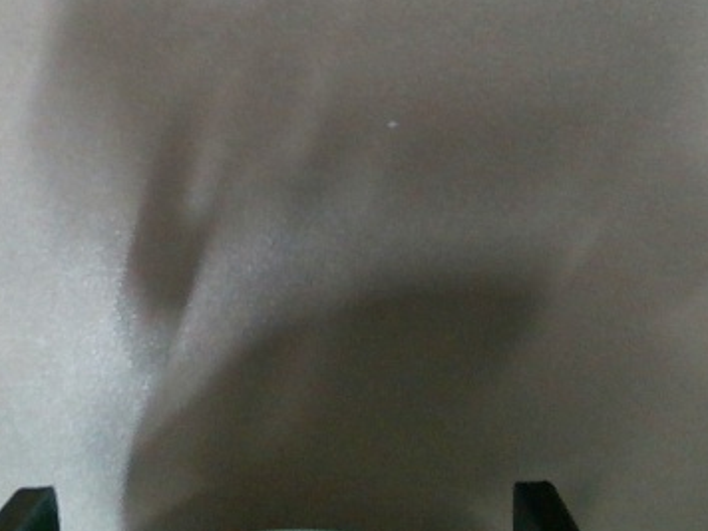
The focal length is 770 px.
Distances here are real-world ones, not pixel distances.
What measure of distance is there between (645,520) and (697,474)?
1.8cm

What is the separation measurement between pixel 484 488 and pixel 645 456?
3.9cm

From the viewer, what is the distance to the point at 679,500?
0.192 meters

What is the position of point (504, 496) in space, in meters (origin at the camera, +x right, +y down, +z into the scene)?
(0.037, 0.056, 0.193)

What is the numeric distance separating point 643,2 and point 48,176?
0.117 metres

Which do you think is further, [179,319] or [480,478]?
[480,478]

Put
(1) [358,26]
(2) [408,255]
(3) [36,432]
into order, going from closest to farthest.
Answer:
(1) [358,26], (2) [408,255], (3) [36,432]

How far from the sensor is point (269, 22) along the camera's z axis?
13.6 cm

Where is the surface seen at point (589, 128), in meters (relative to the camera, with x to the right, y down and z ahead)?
(0.044, -0.026, 0.145)

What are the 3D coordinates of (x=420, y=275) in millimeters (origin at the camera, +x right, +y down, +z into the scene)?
(14, 2, 162)

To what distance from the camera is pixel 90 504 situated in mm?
199

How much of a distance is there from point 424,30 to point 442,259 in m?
0.048

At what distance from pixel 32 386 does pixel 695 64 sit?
6.20 inches

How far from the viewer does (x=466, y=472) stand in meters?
0.190

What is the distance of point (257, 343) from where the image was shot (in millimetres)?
172

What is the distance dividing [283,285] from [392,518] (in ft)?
0.239

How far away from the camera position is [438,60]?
0.455 feet

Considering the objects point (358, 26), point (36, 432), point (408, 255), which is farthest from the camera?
point (36, 432)

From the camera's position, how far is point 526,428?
0.182 m

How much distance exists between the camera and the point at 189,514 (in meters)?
0.200

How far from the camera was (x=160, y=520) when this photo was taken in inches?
7.92

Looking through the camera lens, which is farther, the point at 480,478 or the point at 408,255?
the point at 480,478

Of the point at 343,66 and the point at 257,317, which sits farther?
the point at 257,317
